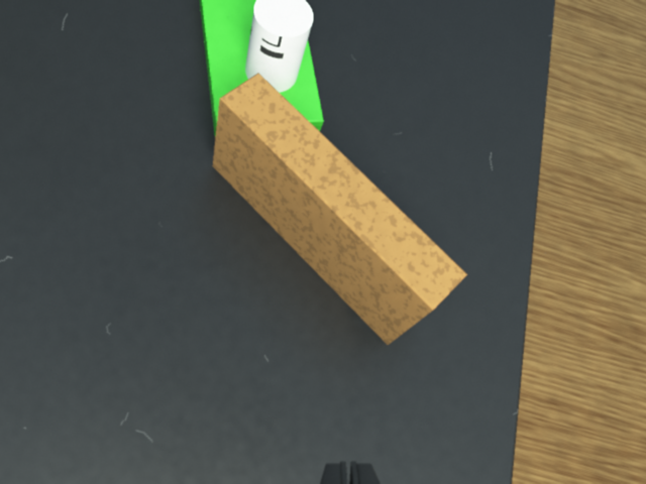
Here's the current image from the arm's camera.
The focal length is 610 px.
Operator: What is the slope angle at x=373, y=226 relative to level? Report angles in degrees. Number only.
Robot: 0
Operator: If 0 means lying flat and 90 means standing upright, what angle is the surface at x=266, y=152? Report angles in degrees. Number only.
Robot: 89
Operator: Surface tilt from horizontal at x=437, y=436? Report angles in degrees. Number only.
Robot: 0
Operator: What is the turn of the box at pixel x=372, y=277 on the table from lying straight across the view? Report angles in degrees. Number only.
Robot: 45
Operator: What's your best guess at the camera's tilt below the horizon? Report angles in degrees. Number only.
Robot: 63
